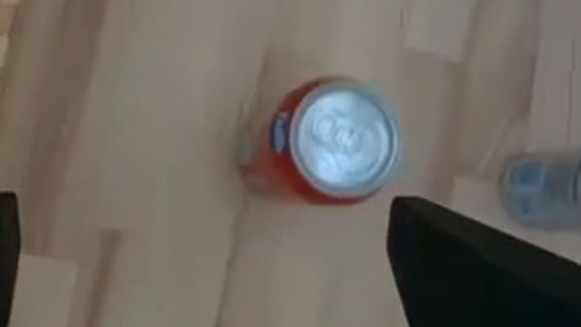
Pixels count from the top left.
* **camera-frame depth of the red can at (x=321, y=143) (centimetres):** 32.0
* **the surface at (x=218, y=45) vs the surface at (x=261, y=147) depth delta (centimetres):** 7.2
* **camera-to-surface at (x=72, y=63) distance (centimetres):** 40.8
